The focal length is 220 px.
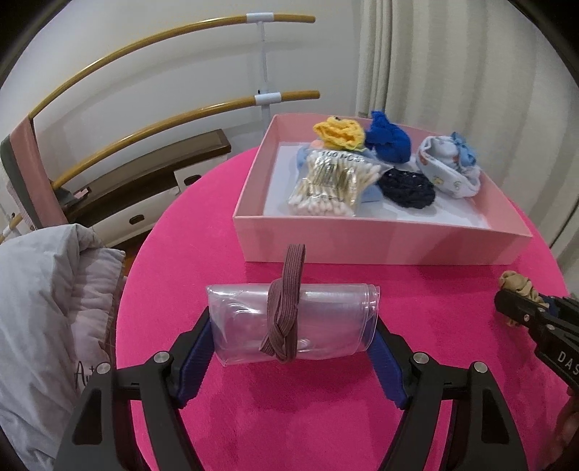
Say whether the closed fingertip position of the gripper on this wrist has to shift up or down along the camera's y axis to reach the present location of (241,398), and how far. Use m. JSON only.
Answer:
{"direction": "down", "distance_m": 0.064}

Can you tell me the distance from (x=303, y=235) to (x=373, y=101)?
1531mm

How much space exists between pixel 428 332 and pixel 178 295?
0.708 ft

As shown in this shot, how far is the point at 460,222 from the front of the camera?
0.236 m

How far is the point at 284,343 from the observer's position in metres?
0.096

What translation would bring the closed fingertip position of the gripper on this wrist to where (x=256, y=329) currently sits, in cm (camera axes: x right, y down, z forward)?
(-1.6, 0.0, -3.1)

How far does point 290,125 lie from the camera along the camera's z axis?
334 mm

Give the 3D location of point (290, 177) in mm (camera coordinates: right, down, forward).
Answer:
(-4, -99, 290)

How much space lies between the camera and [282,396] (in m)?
0.133

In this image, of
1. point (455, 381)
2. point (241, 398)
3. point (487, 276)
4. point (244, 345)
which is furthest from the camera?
point (487, 276)

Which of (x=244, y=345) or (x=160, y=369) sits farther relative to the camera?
(x=244, y=345)

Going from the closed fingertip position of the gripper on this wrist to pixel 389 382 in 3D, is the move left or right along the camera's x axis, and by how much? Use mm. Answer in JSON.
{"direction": "right", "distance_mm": 39}

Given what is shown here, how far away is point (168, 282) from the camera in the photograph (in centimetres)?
19.3

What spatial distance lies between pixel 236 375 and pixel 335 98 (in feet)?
6.146

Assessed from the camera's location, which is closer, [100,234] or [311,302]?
[311,302]

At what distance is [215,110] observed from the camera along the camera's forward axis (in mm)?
922

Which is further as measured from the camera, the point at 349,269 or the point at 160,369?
the point at 349,269

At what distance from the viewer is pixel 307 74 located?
1.245m

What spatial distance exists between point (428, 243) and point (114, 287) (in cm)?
68.4

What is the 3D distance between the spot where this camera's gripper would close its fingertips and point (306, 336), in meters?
0.031

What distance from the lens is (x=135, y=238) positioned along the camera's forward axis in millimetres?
1202

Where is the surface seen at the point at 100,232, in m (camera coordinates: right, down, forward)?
(-1.175, -0.129, 1.023)

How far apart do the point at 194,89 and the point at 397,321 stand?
153.6cm

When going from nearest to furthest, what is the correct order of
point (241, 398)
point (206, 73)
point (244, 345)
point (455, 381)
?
point (455, 381) < point (244, 345) < point (241, 398) < point (206, 73)

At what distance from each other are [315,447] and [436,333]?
0.129 meters

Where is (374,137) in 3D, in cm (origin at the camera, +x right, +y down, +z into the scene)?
(11.0, -15.6, 26.8)

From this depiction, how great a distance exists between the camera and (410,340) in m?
0.153
